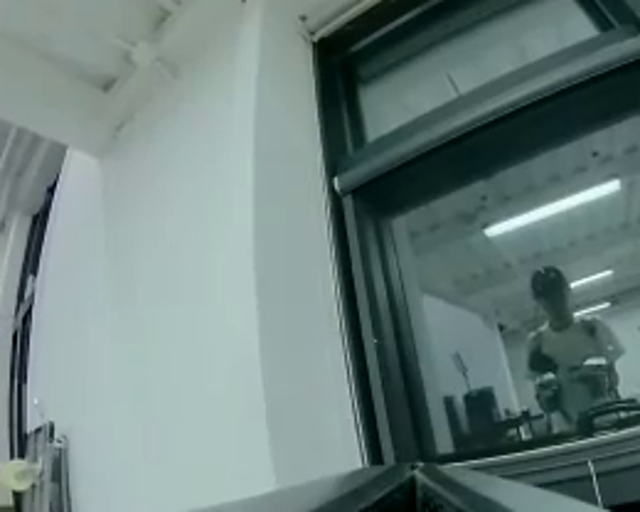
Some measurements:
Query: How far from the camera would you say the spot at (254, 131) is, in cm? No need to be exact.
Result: About 82 cm.
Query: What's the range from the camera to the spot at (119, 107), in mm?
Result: About 1567 mm.
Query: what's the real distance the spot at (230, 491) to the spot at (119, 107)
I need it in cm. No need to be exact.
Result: About 160 cm.
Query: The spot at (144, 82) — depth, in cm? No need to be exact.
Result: About 147 cm.
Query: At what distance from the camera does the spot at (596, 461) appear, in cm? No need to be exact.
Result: About 43 cm.
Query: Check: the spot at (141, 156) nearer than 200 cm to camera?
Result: Yes.
